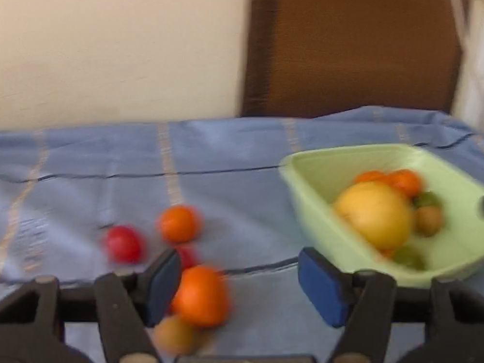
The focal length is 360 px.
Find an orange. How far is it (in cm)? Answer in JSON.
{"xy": [200, 301], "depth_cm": 19.7}
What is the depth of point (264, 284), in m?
0.25
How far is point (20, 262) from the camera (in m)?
0.24
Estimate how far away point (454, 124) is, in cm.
52.8
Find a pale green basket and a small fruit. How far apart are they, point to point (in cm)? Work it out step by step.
Pale green basket: pixel (315, 176), depth: about 33.6 cm
Small fruit: pixel (121, 242), depth: about 24.7 cm
Gap across the image: about 16.2 cm
Depth gap = 33.6 - 24.7 = 8.9 cm
Total distance = sqrt(gap across the image^2 + depth gap^2) = sqrt(16.2^2 + 8.9^2) = 18.5 cm
